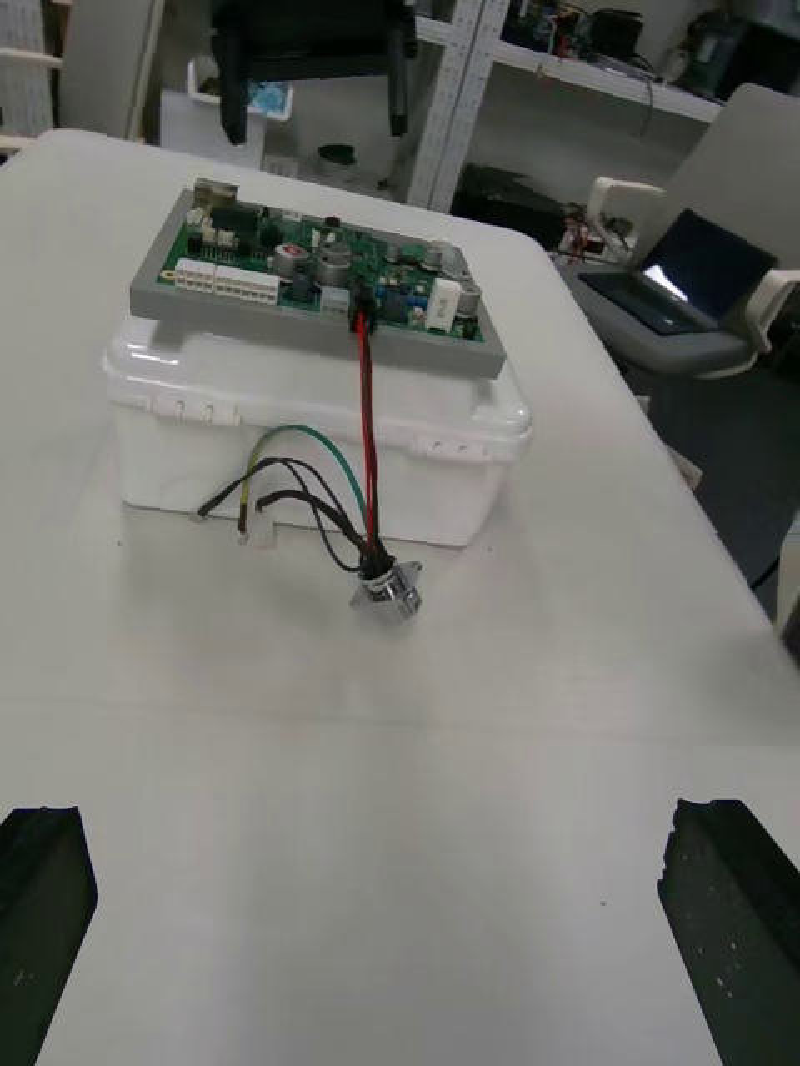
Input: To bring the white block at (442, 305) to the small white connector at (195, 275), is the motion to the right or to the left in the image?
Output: left
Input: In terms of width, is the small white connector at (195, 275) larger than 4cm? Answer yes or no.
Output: no
